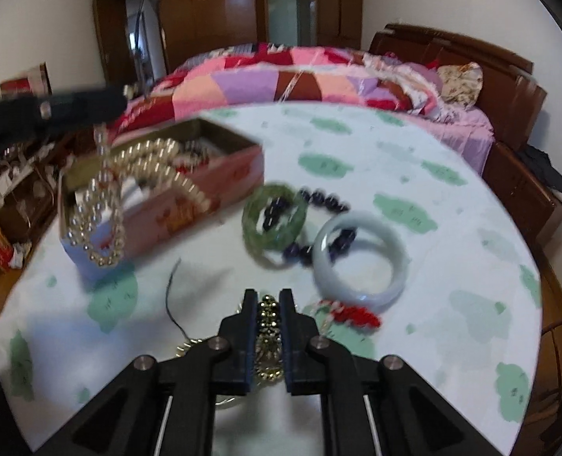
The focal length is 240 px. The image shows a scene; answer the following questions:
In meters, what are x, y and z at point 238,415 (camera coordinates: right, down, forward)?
(-0.021, 0.100, 0.098)

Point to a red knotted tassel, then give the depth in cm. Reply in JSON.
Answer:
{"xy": [351, 314], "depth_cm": 13.7}

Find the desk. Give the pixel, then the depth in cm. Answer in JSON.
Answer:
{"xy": [410, 187], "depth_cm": 24.1}

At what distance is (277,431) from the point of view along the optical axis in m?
0.092

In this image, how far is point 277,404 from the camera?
104mm

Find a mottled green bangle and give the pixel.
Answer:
(273, 218)

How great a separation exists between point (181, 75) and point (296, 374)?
5.094 ft

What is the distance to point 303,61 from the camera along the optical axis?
3.169ft

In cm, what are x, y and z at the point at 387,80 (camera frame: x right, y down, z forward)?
(53.7, -72.7, 94.3)

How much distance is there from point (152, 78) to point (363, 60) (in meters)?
4.212

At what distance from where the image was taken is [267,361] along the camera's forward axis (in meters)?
0.111

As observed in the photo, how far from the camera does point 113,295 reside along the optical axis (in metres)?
0.143

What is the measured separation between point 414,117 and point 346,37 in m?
2.617

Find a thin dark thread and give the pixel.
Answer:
(167, 293)

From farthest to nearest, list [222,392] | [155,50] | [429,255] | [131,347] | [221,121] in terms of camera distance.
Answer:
[155,50] → [221,121] → [429,255] → [131,347] → [222,392]

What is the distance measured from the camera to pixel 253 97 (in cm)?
77.4

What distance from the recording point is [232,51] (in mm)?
1542

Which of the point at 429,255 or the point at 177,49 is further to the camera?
the point at 177,49

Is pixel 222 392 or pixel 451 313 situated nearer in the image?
pixel 222 392

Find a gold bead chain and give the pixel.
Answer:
(269, 344)

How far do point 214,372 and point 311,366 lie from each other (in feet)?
0.105

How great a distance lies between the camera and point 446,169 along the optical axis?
0.268 meters
